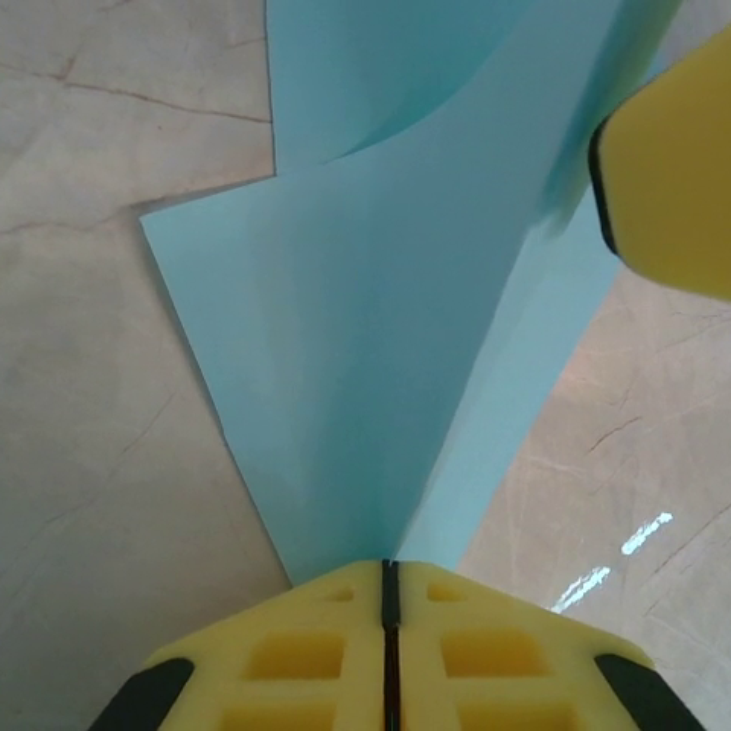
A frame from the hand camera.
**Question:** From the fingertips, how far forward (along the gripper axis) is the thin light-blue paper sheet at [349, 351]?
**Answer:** 0.017 m

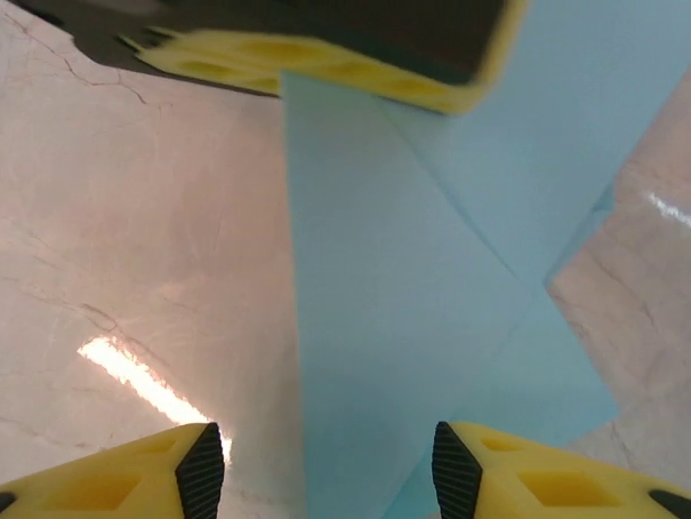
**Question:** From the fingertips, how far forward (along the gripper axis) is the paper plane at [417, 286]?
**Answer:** 0.040 m

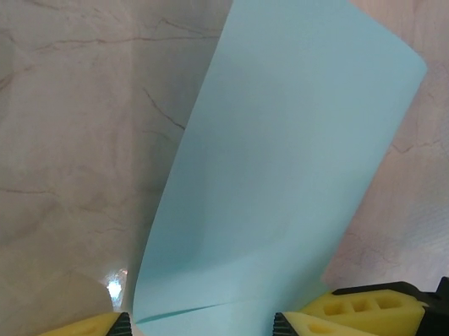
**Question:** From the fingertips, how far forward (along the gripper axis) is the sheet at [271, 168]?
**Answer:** 0.042 m

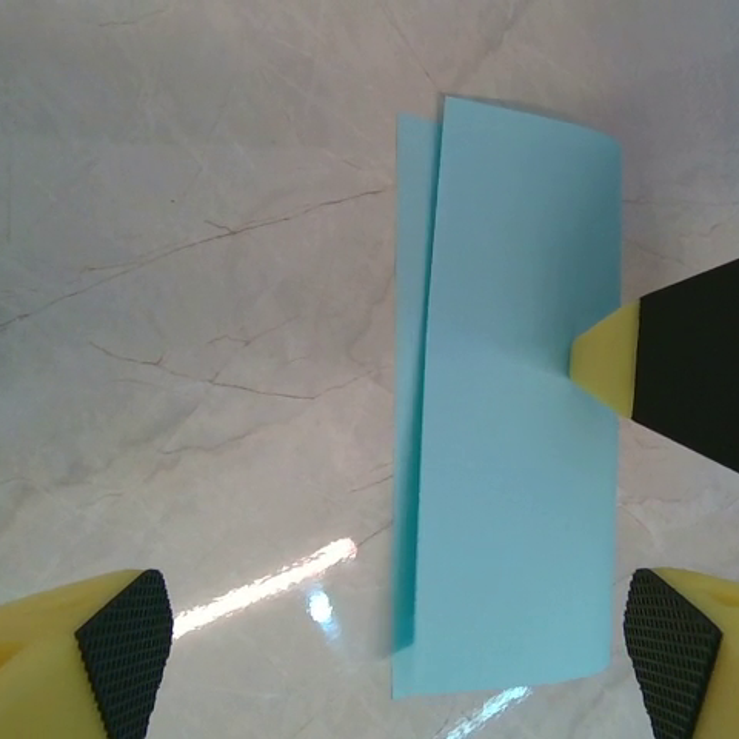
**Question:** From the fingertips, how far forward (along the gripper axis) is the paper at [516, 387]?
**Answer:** 0.133 m

